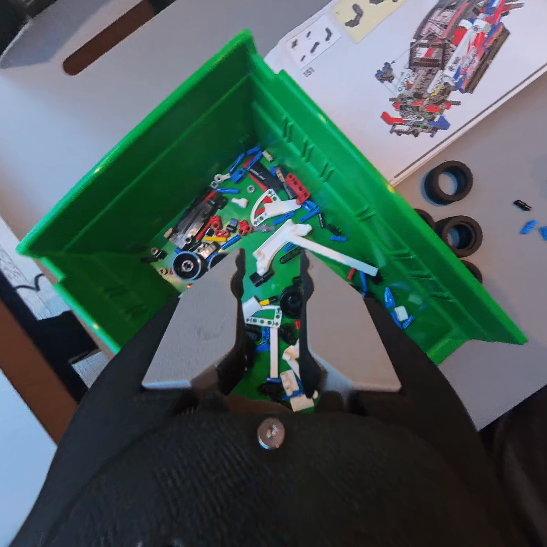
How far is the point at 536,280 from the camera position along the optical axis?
0.838 ft

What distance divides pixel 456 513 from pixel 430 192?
0.914 ft

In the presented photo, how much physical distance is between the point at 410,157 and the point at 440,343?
185mm

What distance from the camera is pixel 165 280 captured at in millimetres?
253

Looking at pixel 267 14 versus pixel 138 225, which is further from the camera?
pixel 267 14

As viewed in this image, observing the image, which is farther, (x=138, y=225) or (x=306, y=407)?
(x=306, y=407)

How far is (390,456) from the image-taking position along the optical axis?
47 mm

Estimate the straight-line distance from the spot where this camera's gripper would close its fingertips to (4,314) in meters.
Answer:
0.255

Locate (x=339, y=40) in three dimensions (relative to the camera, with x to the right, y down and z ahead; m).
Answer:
(0.069, -0.244, 0.240)

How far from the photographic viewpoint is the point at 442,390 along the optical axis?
0.202 feet

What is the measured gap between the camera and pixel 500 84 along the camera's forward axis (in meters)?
0.227

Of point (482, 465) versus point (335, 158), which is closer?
point (482, 465)

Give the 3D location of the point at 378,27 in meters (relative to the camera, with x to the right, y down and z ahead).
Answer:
(0.108, -0.252, 0.235)

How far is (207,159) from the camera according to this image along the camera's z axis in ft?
0.707

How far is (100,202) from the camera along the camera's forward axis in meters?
0.169

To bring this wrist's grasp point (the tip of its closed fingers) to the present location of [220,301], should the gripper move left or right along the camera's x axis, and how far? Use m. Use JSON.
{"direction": "left", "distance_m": 0.021}

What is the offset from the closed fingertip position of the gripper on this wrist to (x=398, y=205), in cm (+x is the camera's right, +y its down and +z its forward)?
(8.4, -3.1, 0.1)

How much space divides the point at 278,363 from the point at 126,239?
0.201 metres

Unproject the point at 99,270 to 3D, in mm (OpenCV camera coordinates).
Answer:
(-146, -2, 192)

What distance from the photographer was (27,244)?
0.152 metres

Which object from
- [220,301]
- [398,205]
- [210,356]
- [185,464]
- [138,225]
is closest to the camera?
[185,464]

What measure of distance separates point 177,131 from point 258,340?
0.667 ft

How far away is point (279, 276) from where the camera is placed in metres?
0.252

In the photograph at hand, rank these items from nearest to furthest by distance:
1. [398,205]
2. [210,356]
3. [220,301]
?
1. [210,356]
2. [220,301]
3. [398,205]

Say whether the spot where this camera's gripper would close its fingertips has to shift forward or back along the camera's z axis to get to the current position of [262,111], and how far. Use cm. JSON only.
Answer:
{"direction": "forward", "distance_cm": 4.4}

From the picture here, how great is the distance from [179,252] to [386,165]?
0.237 meters

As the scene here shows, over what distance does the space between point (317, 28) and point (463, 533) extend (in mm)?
363
